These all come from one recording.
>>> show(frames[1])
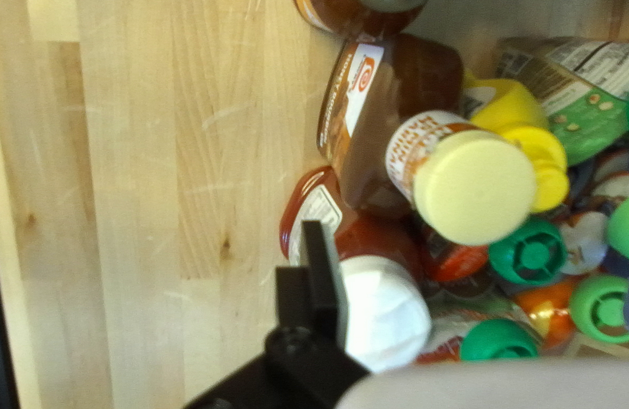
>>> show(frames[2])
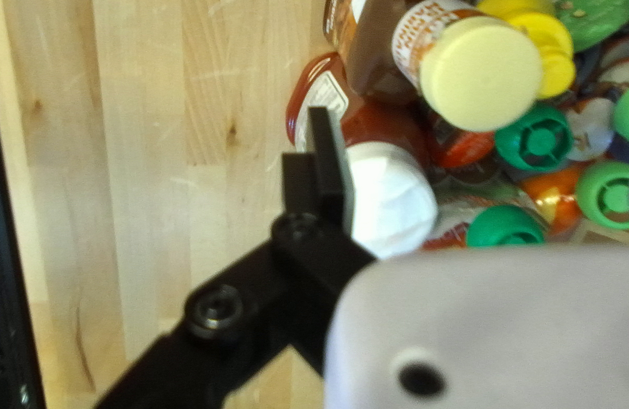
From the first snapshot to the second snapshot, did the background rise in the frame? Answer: yes
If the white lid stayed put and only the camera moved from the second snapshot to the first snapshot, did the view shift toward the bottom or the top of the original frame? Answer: the top
